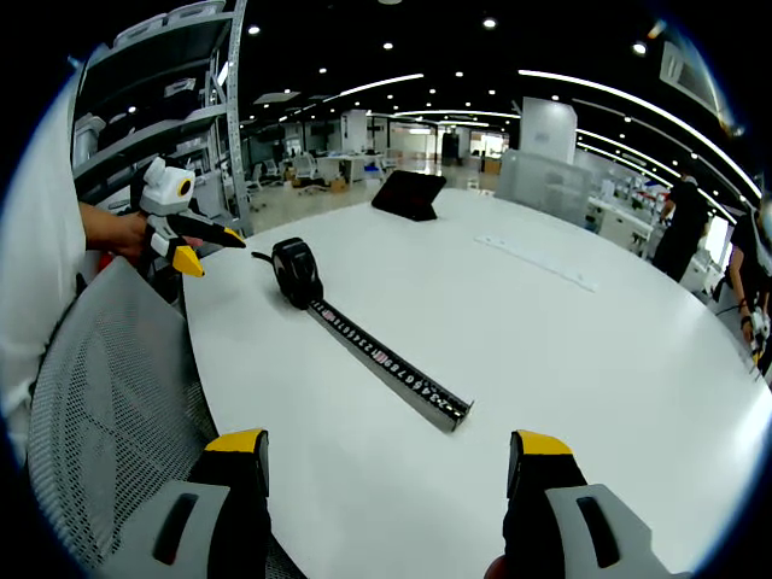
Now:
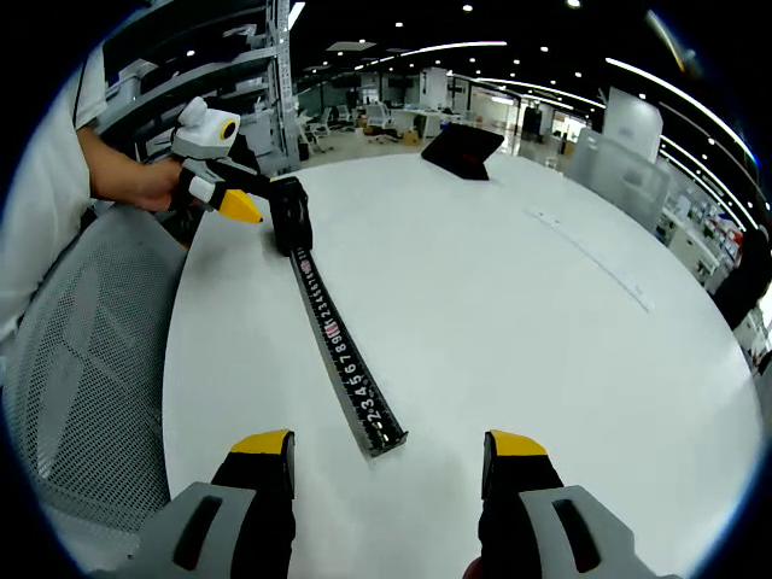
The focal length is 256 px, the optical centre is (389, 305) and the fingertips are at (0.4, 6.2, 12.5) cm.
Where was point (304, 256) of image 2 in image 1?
[322, 307]
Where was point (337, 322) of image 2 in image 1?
[381, 350]
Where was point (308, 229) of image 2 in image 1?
[319, 285]
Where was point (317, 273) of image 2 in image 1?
[344, 318]
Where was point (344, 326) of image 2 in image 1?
[389, 350]
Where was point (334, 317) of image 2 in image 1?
[377, 347]
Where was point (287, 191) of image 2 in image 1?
[294, 252]
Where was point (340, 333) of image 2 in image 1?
[389, 357]
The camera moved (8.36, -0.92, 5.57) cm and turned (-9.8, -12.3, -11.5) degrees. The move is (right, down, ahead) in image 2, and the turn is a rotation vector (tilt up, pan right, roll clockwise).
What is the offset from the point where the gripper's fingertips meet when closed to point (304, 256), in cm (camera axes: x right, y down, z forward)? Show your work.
Match in image 1: (322, 307)
Lens distortion: small
With the camera's turn undone = (322, 307) rotated by (9.8, 12.3, 11.5) degrees = (383, 256)
Parallax in x = 383 − 304 = 79 px
Pixels from centre = 383 − 389 = -6 px
Depth = (focal length × move right − pixels from centre × move ahead) / parallax = (256 × 8.36 − (-6) × 5.57) / 79 = (2140.16 − (-33.42)) / 79 = 2173.58 / 79 = 27.5 cm
Right of the camera ≈ -9.7 cm
Down from the camera ≈ -5.6 cm
From the fingertips = (right, down, depth) − fingertips = (-9.7, -5.6, 27.5) − (0.4, 6.2, 12.5) = (-10.1, -11.8, 15.0) cm
Would closing now pinch that exact spot? no
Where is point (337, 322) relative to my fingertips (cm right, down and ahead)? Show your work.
Match in image 1: (381, 350)
Lens distortion: small
With the camera's turn undone = (381, 350) rotated by (9.8, 12.3, 11.5) degrees = (431, 309)
Parallax in x = 431 − 337 = 94 px
Pixels from centre = 431 − 389 = 42 px
Depth = (focal length × move right − pixels from centre × move ahead) / parallax = (256 × 8.36 − 42 × 5.57) / 94 = (2140.16 − 233.94) / 94 = 1906.22 / 94 = 20.3 cm
Right of the camera = (x − centre x) × depth / focal length = (337 − 389) × 20.3 / 256 = -4.1 cm
Down from the camera = (y − centre y) × depth / focal length = (322 − 305) × 20.3 / 256 = 1.3 cm
From the fingertips = (right, down, depth) − fingertips = (-4.1, 1.3, 20.3) − (0.4, 6.2, 12.5) = (-4.5, -4.9, 7.8) cm
Would closing now pinch that exact spot? no
